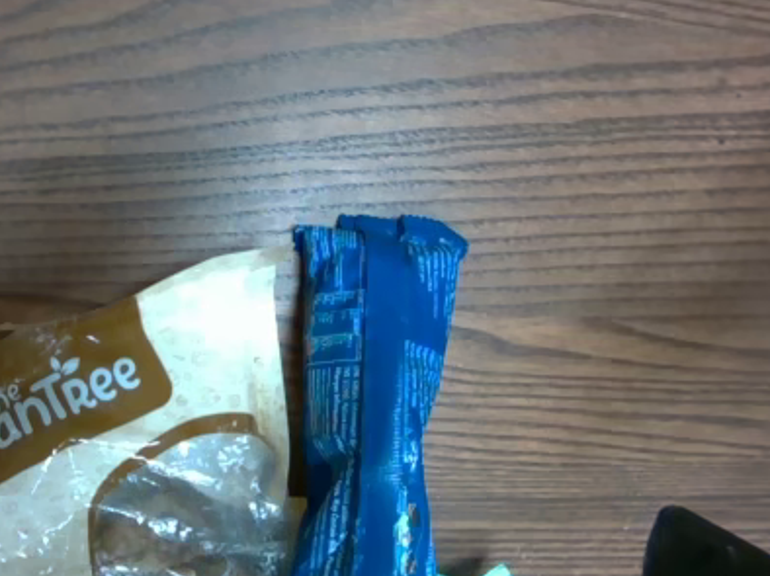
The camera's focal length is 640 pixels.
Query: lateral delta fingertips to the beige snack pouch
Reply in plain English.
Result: I need to move sideways to line up with the beige snack pouch, and the move is 6.2 cm left.
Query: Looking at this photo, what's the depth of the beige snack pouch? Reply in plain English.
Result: The beige snack pouch appears at a camera distance of 18.5 cm.
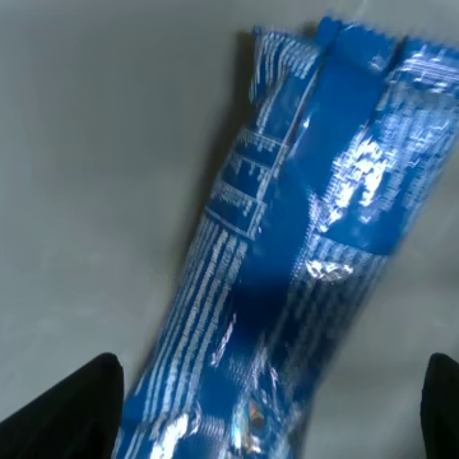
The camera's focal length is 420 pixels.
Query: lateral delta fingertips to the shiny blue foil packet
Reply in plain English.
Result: I need to move sideways to line up with the shiny blue foil packet, and the move is 2.3 cm right.
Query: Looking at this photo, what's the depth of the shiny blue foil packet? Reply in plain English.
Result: The shiny blue foil packet appears at a camera distance of 9.3 cm.
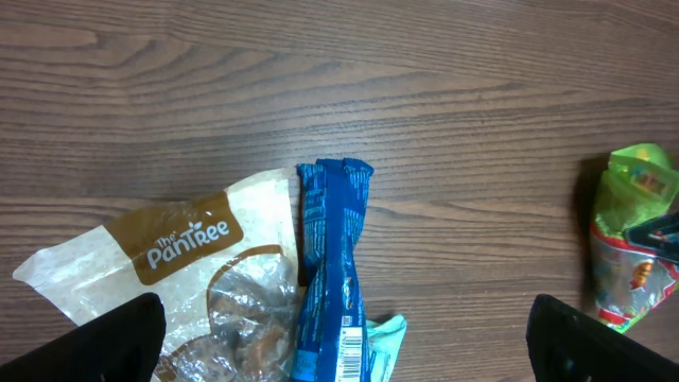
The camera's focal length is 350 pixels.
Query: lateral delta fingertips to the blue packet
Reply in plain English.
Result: I need to move sideways to line up with the blue packet, and the move is 0.5 cm left.
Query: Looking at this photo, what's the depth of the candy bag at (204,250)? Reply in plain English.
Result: The candy bag at (204,250) appears at a camera distance of 22.6 cm.
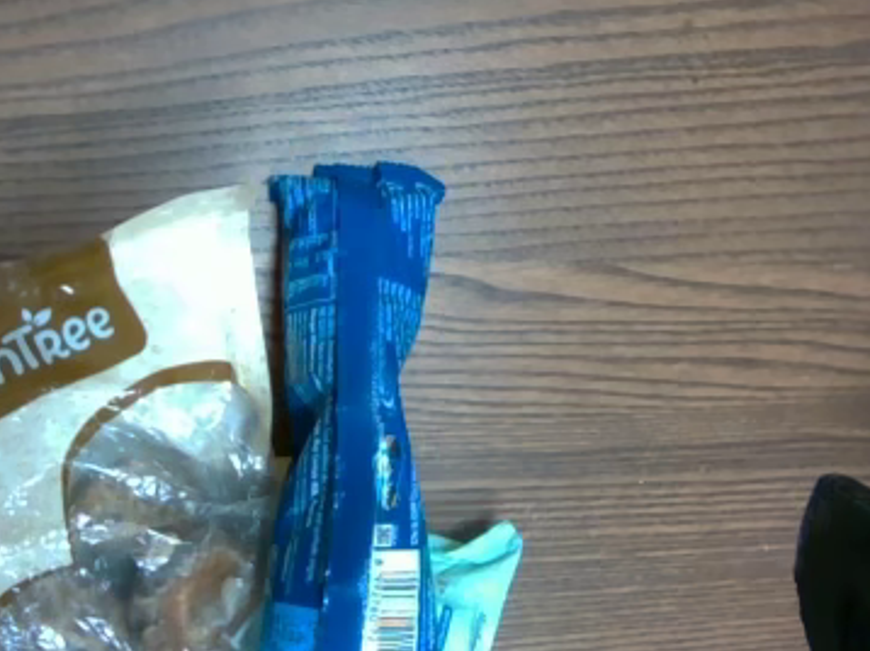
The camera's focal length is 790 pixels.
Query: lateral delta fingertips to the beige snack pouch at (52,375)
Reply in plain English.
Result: I need to move sideways to line up with the beige snack pouch, and the move is 9.1 cm left.
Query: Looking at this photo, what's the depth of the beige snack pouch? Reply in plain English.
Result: The beige snack pouch appears at a camera distance of 22.7 cm.
